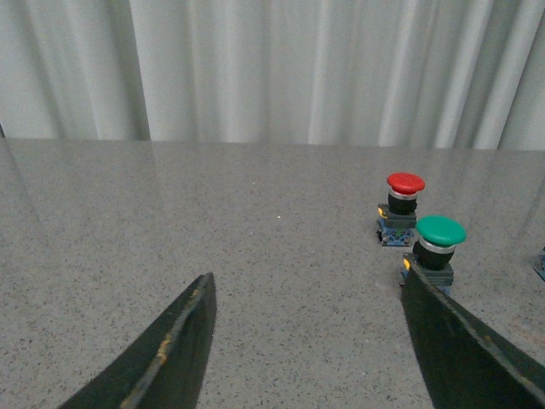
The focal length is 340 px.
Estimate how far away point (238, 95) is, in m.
0.64
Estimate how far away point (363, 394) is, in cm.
22.8
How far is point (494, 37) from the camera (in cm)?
60.3
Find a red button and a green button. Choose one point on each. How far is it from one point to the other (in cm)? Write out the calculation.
Red button: at (405, 183), depth ≈ 34.6 cm
Green button: at (441, 230), depth ≈ 27.4 cm
Difference in the image plane ≈ 4.3 cm
Depth difference = 34.6 - 27.4 = 7.2 cm
Total distance = √(difference in the image plane² + depth difference²) = √(4.3² + 7.2²) = 8.4 cm
